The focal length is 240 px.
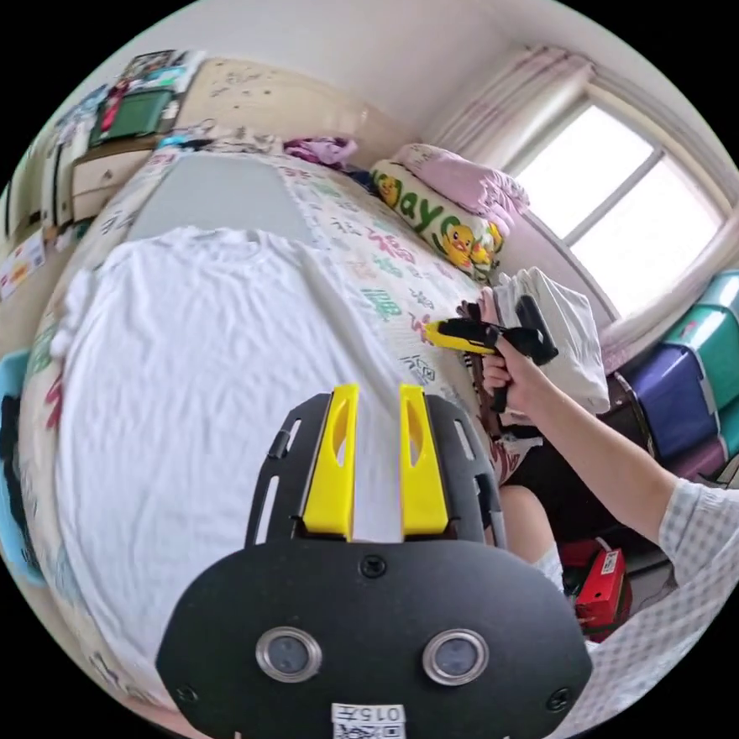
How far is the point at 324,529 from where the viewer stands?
0.06 m

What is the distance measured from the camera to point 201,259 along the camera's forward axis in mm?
329

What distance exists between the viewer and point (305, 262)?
468 mm

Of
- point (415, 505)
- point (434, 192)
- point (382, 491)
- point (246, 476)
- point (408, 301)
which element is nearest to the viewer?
point (415, 505)

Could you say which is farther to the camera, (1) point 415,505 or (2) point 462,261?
(2) point 462,261

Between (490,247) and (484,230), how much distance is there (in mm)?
141

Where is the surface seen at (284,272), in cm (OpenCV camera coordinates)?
(-16.3, -18.5, 41.4)

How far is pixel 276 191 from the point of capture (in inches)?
25.96

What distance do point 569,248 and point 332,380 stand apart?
182.2 cm

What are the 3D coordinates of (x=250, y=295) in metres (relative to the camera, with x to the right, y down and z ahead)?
(-0.190, -0.120, 0.342)

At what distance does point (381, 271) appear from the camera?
643 millimetres

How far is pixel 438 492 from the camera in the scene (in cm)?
6.6

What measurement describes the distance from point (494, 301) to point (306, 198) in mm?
771

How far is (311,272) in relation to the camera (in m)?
0.46

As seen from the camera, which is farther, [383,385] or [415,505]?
[383,385]

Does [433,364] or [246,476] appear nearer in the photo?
[246,476]

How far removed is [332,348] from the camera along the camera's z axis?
36.2cm

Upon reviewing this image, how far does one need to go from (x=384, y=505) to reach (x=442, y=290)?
2.509 feet

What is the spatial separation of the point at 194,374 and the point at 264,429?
0.11 meters

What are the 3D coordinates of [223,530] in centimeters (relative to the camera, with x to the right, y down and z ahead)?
(-13.9, 14.8, 16.4)

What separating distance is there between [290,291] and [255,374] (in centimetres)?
18.3

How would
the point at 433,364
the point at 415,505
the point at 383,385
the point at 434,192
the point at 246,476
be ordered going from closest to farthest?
the point at 415,505, the point at 246,476, the point at 383,385, the point at 433,364, the point at 434,192

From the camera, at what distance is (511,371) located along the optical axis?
0.30 meters
